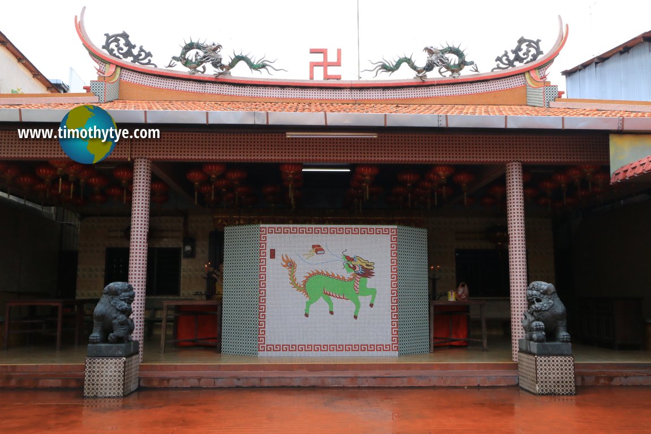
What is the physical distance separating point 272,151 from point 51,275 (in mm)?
8734

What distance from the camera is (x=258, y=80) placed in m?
10.5

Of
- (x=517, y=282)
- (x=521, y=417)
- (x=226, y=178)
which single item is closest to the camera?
(x=521, y=417)

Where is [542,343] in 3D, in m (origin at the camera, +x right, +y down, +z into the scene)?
(2.87, 1.68, 7.24)

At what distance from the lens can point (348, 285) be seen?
894 centimetres

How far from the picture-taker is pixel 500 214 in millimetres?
13211

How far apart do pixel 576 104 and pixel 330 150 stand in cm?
478

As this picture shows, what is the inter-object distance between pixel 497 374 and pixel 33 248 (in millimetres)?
10947

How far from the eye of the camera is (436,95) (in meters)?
10.6

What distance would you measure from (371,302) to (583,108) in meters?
5.04

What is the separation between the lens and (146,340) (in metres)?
11.1

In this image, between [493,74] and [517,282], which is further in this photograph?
[493,74]

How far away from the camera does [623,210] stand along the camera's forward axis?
1179cm

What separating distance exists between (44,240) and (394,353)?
963 cm

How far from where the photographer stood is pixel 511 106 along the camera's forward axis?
32.8 ft

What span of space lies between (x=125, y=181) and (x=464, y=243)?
310 inches

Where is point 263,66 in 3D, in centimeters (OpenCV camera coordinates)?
(-119, -290, 1053)

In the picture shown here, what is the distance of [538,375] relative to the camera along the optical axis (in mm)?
7137

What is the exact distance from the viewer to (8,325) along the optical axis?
968 centimetres

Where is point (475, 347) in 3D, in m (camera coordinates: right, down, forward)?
(2.75, 2.39, 10.01)

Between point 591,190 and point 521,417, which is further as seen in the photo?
point 591,190

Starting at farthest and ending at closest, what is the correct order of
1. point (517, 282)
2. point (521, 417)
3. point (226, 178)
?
point (226, 178)
point (517, 282)
point (521, 417)
